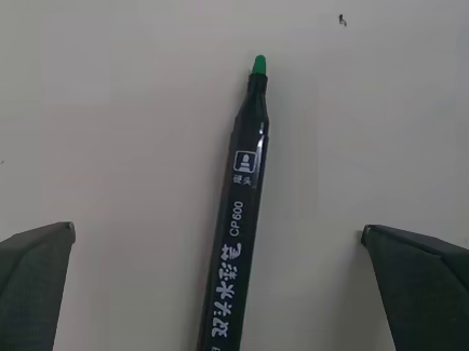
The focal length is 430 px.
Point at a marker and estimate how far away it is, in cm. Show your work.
Pixel: (227, 300)
Opposite edges: (210, 257), (251, 263)
Apparent size = sqrt((251 - 210)^2 + (263 - 257)^2) = 41 px
Physical size: about 1.0 cm
Distance = focal length * physical size / apparent size = 430 * 1.0 / 41 = 10.5 cm
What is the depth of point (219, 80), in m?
0.121
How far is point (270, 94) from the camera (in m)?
0.119
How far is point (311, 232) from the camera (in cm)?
11.4
